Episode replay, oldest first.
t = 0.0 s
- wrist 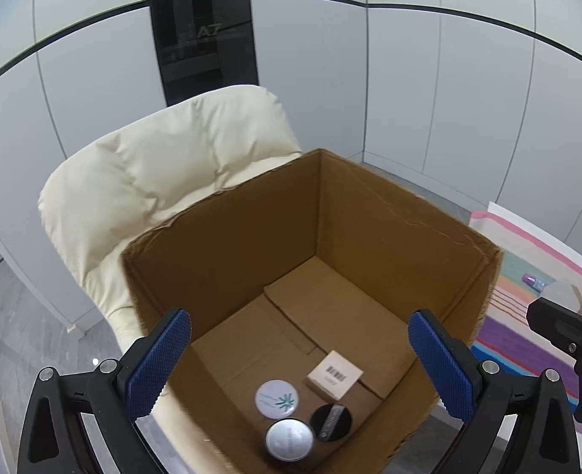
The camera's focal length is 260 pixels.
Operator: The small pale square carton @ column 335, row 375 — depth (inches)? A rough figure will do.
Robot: 11
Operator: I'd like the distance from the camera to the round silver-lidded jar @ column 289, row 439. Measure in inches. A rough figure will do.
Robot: 9
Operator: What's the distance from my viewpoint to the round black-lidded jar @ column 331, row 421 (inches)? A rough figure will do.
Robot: 10
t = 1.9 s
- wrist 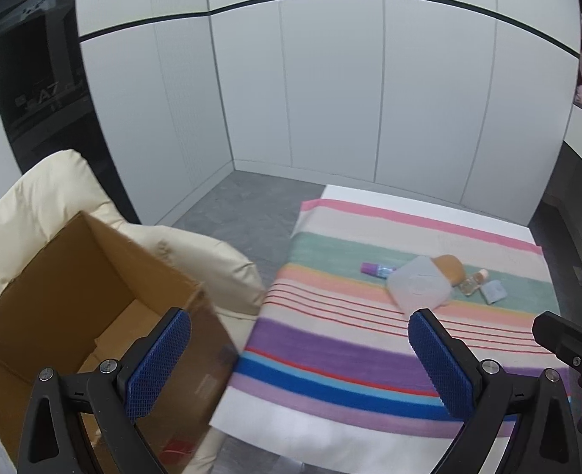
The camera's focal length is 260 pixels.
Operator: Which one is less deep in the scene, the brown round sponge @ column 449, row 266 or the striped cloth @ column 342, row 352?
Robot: striped cloth
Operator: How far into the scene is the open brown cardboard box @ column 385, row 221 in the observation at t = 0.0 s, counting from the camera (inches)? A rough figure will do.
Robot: 13
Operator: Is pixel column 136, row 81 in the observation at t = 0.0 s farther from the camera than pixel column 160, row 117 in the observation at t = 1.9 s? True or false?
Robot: false
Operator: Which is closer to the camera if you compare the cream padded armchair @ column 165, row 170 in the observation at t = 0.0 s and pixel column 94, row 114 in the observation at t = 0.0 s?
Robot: cream padded armchair @ column 165, row 170 in the observation at t = 0.0 s
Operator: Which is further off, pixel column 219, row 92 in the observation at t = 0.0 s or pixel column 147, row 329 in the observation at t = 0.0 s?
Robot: pixel column 219, row 92 in the observation at t = 0.0 s
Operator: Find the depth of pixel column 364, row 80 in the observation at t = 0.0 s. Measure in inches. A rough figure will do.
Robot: 49
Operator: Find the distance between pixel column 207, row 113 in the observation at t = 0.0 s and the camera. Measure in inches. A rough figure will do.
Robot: 17
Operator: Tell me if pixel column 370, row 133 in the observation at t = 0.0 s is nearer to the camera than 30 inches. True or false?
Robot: false
